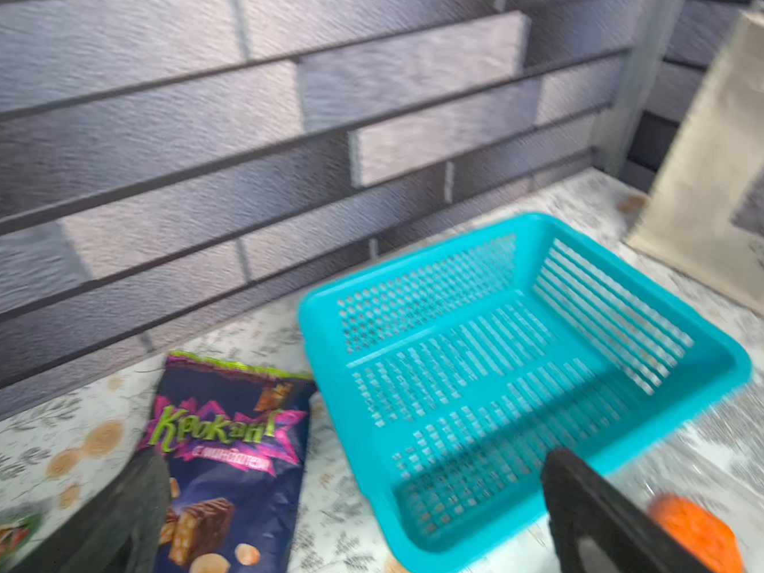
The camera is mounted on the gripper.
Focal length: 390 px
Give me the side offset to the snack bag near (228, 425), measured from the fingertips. 11.4 centimetres to the left
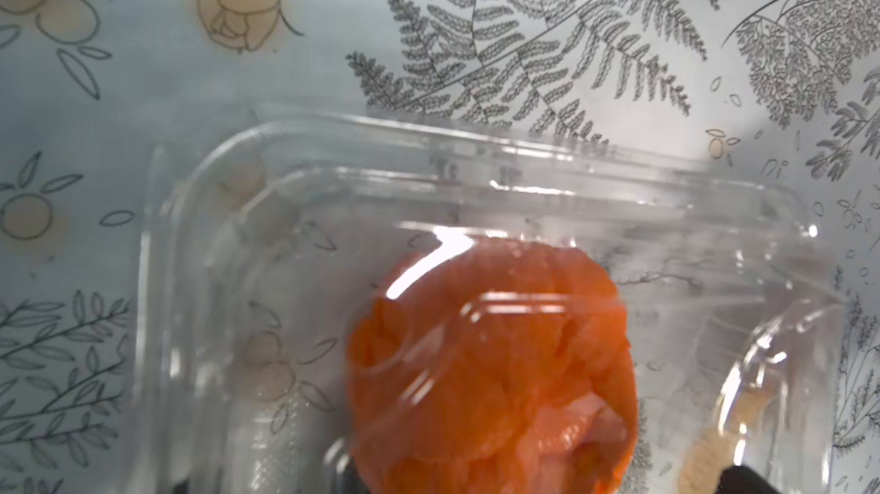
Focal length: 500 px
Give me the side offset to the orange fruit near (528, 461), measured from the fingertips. 1.2 centimetres to the right
